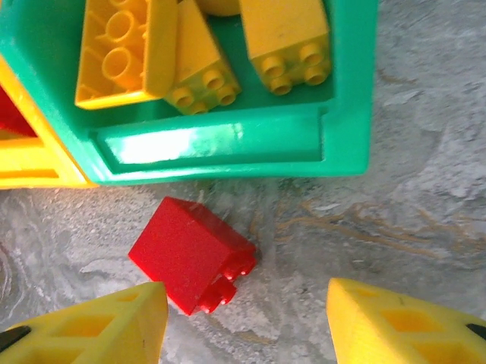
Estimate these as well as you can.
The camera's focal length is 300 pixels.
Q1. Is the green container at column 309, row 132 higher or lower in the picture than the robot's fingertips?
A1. Higher

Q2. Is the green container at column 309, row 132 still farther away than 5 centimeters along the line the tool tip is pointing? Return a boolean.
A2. False

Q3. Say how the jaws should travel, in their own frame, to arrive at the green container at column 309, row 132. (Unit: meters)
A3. right 0.021, up 0.044, forward 0.029

